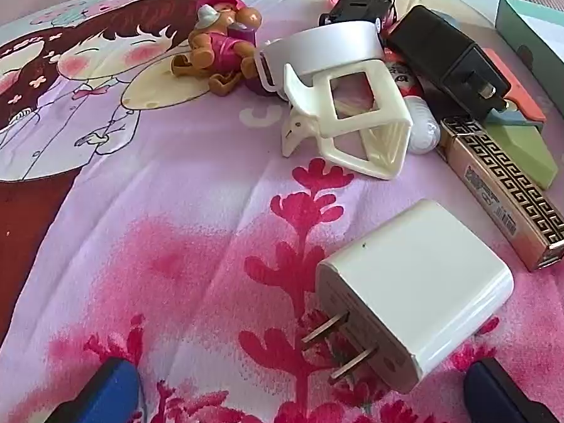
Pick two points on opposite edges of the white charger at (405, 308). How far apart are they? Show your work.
True span ≈ 3.9 cm
Edge pixels: (348, 244), (448, 355)
Apparent span = √((448 − 348)² + (355 − 244)²) = 149 px
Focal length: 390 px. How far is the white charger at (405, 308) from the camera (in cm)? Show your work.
Distance = focal length × true span / apparent span = 390 × 3.9 / 149 = 10.2 cm
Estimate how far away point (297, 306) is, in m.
0.117
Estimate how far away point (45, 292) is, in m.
0.118
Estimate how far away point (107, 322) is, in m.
0.113
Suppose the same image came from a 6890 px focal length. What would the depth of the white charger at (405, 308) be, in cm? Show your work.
Distance = focal length × true span / apparent span = 6890 × 3.9 / 149 = 180.3 cm
